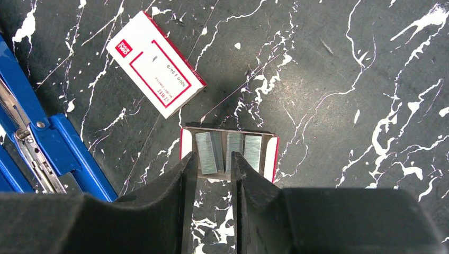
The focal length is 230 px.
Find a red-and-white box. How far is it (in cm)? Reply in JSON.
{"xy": [155, 63], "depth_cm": 16.6}
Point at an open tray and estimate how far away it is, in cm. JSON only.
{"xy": [229, 133], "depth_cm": 17.5}
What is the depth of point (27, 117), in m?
0.168
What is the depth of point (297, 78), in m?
0.168
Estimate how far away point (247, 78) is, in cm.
17.2
